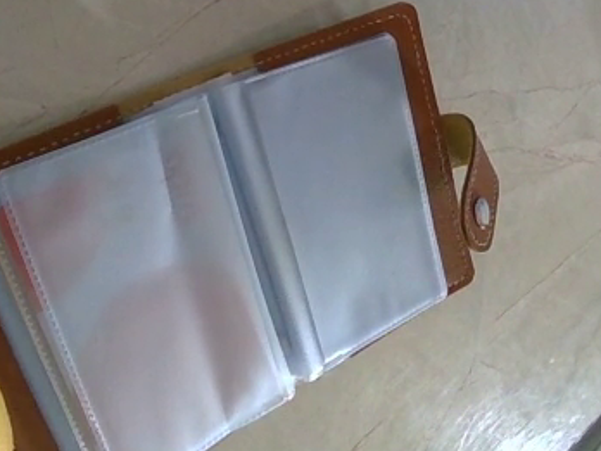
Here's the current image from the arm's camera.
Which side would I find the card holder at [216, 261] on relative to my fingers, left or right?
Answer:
Left.
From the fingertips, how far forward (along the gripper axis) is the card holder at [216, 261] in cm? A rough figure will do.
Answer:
Approximately 9 centimeters.
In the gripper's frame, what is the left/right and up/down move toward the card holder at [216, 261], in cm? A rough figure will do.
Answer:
3 centimeters to the left / 4 centimeters down.
